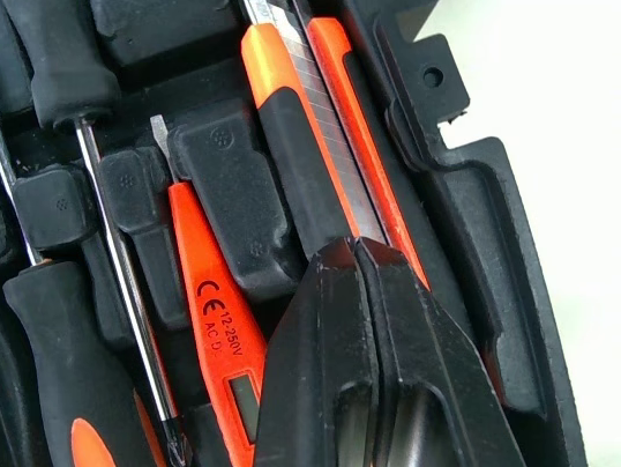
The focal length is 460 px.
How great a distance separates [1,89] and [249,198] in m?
0.076

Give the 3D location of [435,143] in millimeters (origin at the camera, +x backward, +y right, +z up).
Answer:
(-105, 29, 21)

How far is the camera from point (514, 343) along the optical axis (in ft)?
0.345

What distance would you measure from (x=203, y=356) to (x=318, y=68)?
76 millimetres

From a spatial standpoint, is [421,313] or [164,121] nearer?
[421,313]

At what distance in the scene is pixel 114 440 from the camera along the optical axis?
0.106 meters

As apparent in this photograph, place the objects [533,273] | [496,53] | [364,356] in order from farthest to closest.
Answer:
[496,53] → [533,273] → [364,356]

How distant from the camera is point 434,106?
0.106m

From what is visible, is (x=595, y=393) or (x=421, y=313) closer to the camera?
(x=421, y=313)

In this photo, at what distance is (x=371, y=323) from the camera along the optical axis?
0.222 ft

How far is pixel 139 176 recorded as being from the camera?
0.353ft

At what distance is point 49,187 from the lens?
10.9 cm

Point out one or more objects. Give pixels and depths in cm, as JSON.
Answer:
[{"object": "utility knife", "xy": [293, 115], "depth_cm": 10.7}, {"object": "orange tester", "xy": [215, 320], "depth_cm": 10.9}, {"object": "screwdriver", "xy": [51, 56], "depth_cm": 11.0}]

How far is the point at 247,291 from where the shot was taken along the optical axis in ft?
0.361

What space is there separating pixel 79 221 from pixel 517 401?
0.112m

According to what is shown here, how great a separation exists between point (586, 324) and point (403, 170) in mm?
67

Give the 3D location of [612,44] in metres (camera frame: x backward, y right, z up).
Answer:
(-0.124, 0.084, 0.052)

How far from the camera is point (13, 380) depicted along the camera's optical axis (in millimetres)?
109
